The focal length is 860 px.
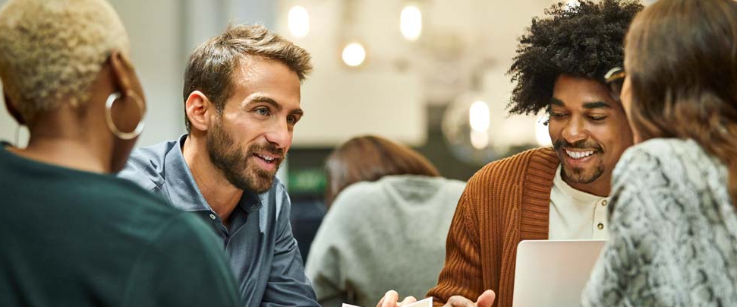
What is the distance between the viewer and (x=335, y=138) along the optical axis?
5142 mm

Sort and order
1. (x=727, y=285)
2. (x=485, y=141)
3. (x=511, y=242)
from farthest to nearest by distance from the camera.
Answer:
(x=485, y=141)
(x=511, y=242)
(x=727, y=285)

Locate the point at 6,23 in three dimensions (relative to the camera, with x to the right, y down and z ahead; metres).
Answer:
(-0.54, -0.19, 1.29)

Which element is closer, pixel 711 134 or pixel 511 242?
pixel 711 134

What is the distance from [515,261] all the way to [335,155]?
1648 mm

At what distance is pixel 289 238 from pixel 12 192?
1.14m

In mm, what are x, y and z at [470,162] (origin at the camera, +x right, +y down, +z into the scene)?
(594, 55, 5032)

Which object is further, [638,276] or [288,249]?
[288,249]

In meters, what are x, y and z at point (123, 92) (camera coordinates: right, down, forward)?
(-0.38, -0.09, 1.33)

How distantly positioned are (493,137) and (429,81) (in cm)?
61

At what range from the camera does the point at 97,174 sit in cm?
124

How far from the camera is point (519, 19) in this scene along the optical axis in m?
5.33

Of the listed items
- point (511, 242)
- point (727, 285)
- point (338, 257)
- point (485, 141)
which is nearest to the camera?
point (727, 285)

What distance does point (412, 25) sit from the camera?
541 centimetres

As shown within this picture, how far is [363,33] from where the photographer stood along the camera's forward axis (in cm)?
537

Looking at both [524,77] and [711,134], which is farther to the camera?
[524,77]

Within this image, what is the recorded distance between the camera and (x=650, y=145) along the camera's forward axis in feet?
4.57

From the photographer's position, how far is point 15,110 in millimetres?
1345

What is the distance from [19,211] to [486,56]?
15.4 ft

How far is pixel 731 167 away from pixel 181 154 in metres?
1.31

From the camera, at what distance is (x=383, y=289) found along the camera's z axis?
10.2 ft

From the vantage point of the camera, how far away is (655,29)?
4.79 feet

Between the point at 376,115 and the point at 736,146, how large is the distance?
3.93 m
